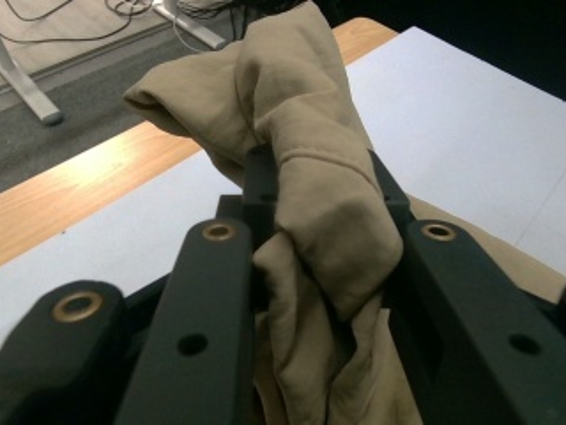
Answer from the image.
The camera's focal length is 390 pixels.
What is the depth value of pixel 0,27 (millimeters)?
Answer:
approximately 1670 mm
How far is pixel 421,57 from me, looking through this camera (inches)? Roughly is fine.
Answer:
approximately 22 in
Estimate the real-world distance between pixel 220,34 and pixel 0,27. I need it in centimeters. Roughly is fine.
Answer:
approximately 95 cm
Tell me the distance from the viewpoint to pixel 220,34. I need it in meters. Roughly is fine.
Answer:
approximately 1.81 m
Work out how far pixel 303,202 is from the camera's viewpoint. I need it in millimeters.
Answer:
approximately 80 mm
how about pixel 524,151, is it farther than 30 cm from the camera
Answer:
yes
